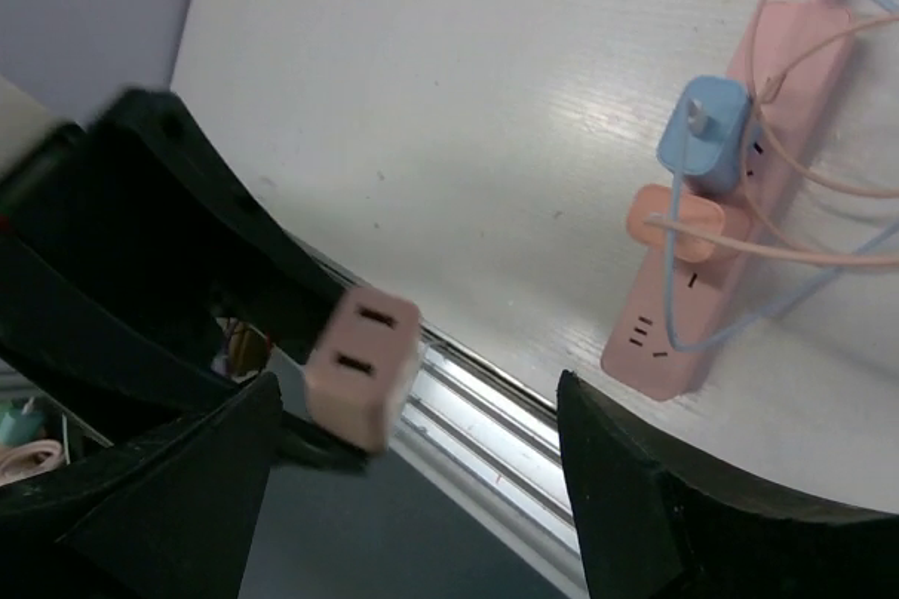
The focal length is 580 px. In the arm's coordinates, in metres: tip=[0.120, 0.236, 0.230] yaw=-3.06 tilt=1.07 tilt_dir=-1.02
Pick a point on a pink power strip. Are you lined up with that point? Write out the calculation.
Pink power strip: at (640, 358)
Going straight down, the gripper lands at: (674, 358)
Error right in the picture ~ -0.018 m
Error up in the picture ~ -0.001 m
Picture right, in the arm's axes = (cos(yaw), sin(yaw)) = (cos(-3.06), sin(-3.06)) = (-0.997, -0.082)
Picture up, in the arm's axes = (-sin(yaw), cos(yaw)) = (0.082, -0.997)
Move = error right * picture right + error up * picture up = -0.018 * (-0.997, -0.082) + (-0.001) * (0.082, -0.997) = (0.018, 0.002) m
New position = tip + move = (0.120, 0.236) + (0.018, 0.002) = (0.138, 0.238) m
Distance to move = sqrt(0.018**2 + 0.002**2) = 0.018 m
Lined up (within 0.02 m)? 0.018 < 0.02, so yes
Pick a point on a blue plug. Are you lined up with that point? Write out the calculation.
Blue plug: at (715, 101)
Going straight down, the gripper lands at: (674, 358)
Error right in the picture ~ 0.032 m
Error up in the picture ~ 0.114 m
Picture right, in the arm's axes = (cos(yaw), sin(yaw)) = (cos(-3.06), sin(-3.06)) = (-0.997, -0.082)
Picture up, in the arm's axes = (-sin(yaw), cos(yaw)) = (0.082, -0.997)
Move = error right * picture right + error up * picture up = 0.032 * (-0.997, -0.082) + 0.114 * (0.082, -0.997) = (-0.023, -0.116) m
New position = tip + move = (0.120, 0.236) + (-0.023, -0.116) = (0.097, 0.120) m
Distance to move = sqrt((-0.023)**2 + (-0.116)**2) = 0.118 m
Lined up (within 0.02 m)? 0.118 >= 0.02, so no
